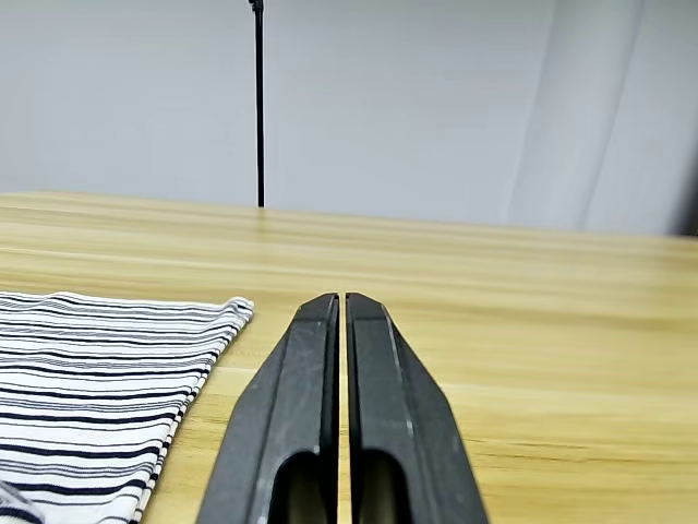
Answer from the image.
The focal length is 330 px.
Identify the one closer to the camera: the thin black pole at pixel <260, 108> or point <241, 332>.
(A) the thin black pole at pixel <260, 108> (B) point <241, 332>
B
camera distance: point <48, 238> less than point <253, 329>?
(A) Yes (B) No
B
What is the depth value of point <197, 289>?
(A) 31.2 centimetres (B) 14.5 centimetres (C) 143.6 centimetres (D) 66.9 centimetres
A
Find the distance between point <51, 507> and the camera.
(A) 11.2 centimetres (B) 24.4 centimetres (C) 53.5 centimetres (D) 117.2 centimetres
A
